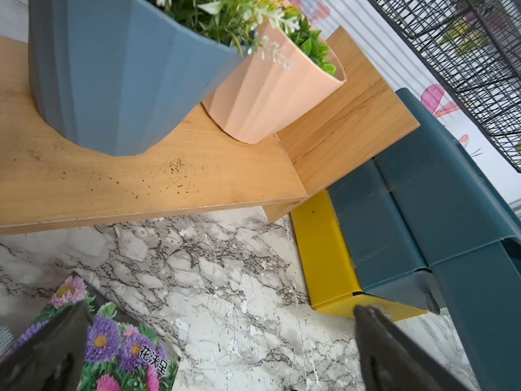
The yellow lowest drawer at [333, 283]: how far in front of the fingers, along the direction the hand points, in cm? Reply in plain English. Roughly 18.5 cm ahead of the tips.
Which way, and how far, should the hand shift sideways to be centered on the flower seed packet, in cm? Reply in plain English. Something like 6.4 cm to the left.
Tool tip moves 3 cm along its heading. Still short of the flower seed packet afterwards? Yes
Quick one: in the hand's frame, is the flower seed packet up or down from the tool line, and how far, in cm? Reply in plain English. Jog 12.8 cm down.
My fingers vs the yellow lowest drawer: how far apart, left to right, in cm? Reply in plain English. I'd say 14.2 cm to the right.
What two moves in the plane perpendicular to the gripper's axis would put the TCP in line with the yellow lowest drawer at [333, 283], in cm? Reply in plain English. Move 14.2 cm to the right and 19.7 cm down.
